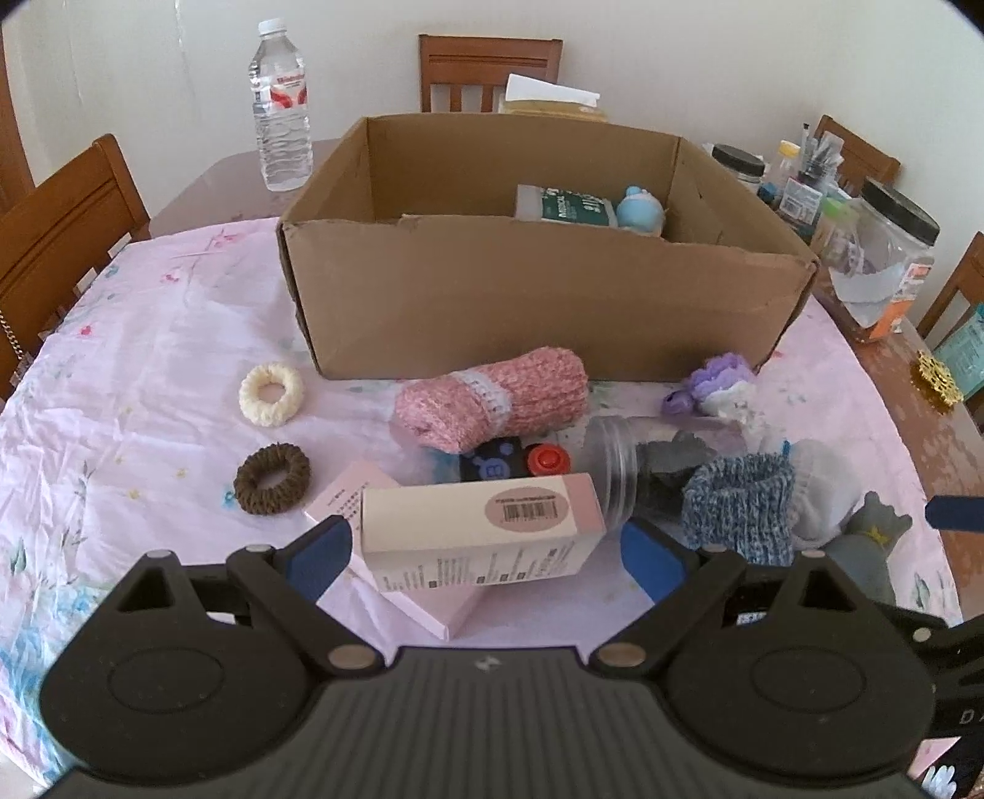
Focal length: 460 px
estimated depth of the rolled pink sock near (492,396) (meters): 0.197
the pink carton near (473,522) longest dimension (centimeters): 7.9
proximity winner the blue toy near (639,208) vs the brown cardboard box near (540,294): brown cardboard box
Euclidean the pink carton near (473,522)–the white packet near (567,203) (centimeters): 30.4
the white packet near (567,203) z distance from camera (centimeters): 34.9
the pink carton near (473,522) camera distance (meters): 0.141
